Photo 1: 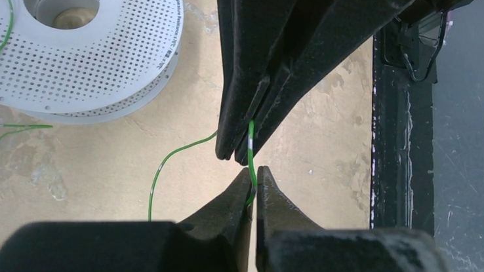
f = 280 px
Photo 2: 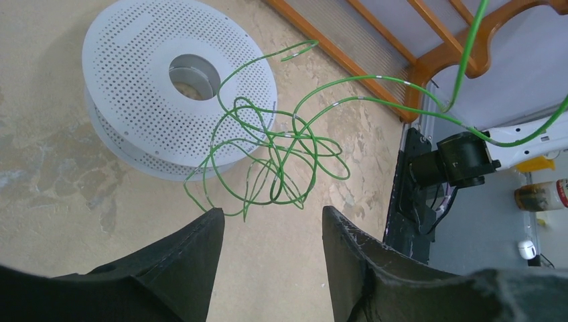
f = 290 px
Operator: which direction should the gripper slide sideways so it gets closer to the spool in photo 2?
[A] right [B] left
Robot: [B]
